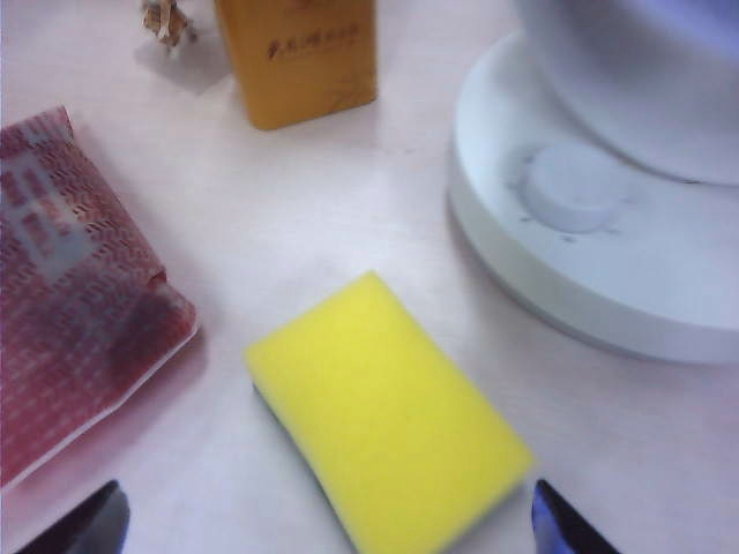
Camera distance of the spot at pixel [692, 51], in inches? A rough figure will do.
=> 9 in
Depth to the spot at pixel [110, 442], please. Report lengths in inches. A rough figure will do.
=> 9 in
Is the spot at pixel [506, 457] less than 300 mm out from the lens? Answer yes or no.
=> yes
